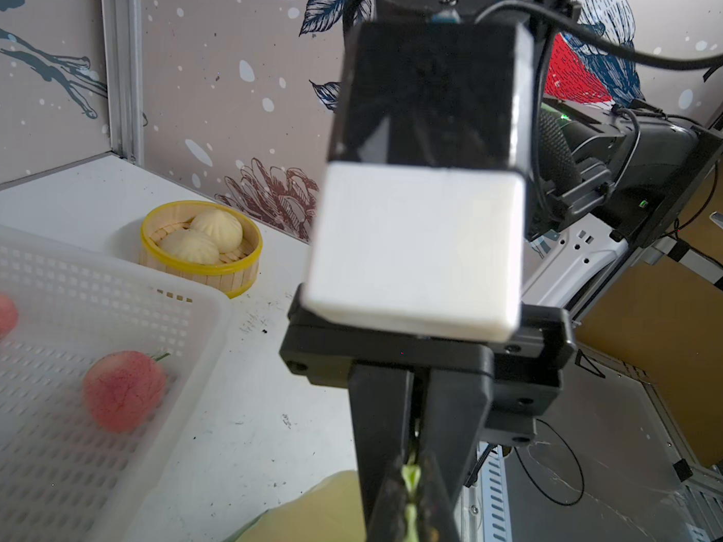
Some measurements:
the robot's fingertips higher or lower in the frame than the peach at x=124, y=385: lower
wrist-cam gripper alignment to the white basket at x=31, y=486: 32.3 cm to the left / 20.2 cm down
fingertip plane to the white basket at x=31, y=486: 12.7 cm
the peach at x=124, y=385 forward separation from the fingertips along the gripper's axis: 19.0 cm
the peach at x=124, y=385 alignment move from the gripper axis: 27.0 cm to the left / 15.4 cm down
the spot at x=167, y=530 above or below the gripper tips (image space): below
